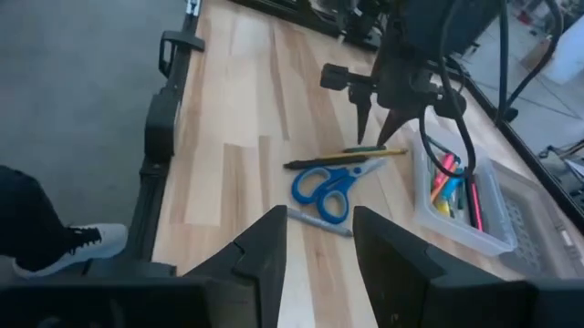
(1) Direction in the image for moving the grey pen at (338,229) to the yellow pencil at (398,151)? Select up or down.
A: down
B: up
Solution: B: up
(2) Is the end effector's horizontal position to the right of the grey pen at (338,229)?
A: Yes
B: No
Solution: B: No
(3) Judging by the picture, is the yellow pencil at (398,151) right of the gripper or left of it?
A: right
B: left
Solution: A: right
